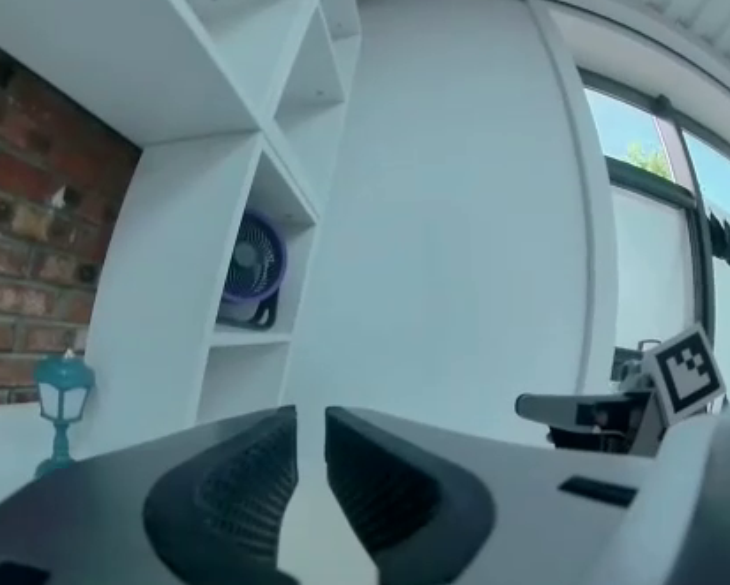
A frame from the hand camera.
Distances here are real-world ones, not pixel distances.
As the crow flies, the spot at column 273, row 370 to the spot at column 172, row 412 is 259 millimeters.
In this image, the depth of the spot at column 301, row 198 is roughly 428 millimeters.
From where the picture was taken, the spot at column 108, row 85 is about 162 millimeters away.
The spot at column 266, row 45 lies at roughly 270 millimeters from the camera.
